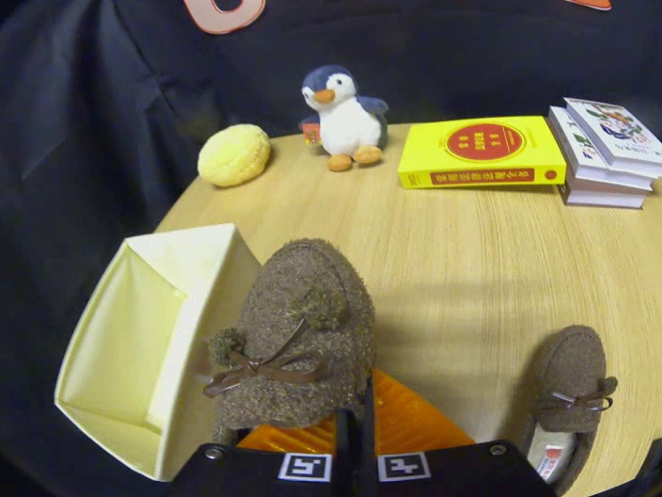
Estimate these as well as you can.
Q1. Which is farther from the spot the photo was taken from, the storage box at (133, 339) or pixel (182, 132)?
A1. pixel (182, 132)

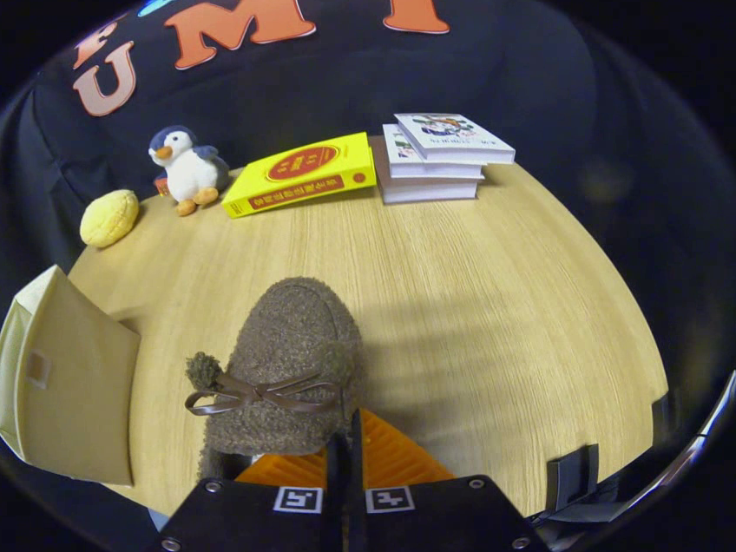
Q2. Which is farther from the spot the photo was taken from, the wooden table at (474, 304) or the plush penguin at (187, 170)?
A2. plush penguin

